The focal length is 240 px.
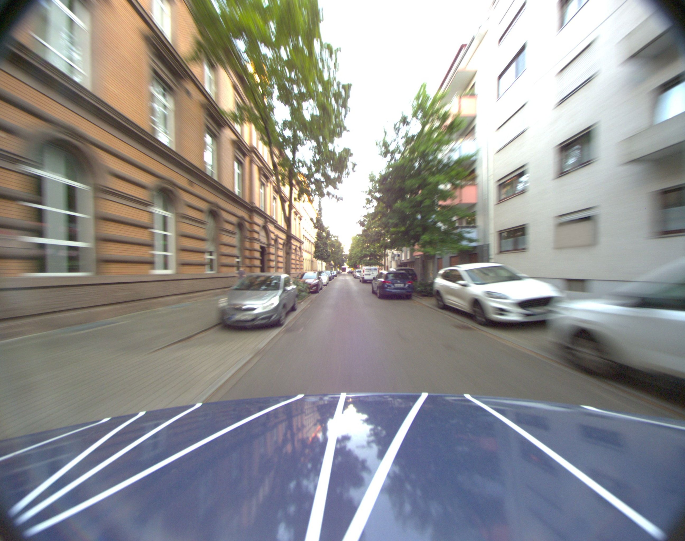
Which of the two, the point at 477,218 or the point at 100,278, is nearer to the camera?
the point at 100,278

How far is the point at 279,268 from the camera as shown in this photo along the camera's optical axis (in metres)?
24.2

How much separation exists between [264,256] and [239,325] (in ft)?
51.1

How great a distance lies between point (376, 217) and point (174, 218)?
10.2 m

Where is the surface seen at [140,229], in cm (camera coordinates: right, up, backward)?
(-655, 139, -776)

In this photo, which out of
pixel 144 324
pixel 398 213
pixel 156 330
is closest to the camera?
pixel 156 330

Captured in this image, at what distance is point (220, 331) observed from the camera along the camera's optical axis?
6.43 meters

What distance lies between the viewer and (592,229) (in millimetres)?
8227

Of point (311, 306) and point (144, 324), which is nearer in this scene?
point (144, 324)

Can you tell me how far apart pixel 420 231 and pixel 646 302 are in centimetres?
979

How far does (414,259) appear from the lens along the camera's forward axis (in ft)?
93.0

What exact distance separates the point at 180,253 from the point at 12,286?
16.6 ft

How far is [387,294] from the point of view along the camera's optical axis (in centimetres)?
1186

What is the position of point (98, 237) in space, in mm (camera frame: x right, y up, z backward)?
(-6649, 957, -6527)

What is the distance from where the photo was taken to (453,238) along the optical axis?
13156 mm

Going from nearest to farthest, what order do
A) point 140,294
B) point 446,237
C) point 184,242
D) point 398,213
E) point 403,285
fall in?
point 140,294
point 184,242
point 403,285
point 446,237
point 398,213

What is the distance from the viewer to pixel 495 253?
43.6ft

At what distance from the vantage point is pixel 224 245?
517 inches

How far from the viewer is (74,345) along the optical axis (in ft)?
16.2

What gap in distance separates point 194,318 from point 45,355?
3.37 metres

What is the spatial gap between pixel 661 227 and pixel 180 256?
50.8ft

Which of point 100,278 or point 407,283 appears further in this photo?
point 407,283

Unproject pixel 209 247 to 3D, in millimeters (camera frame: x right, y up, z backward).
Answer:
(-6899, 1329, -12389)
